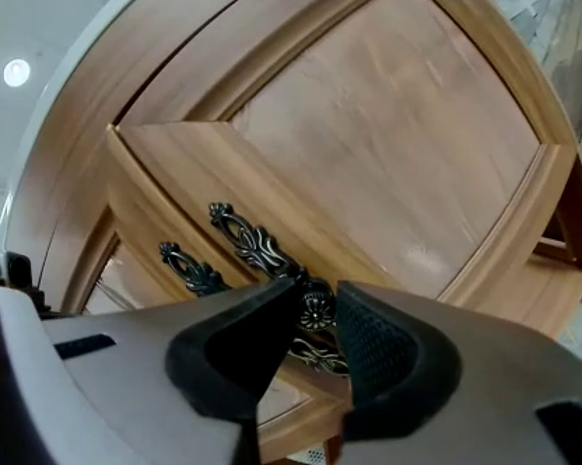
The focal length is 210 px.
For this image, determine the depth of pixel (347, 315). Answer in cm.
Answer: 10
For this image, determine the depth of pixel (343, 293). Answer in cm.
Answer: 10
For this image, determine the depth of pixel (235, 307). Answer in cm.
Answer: 8
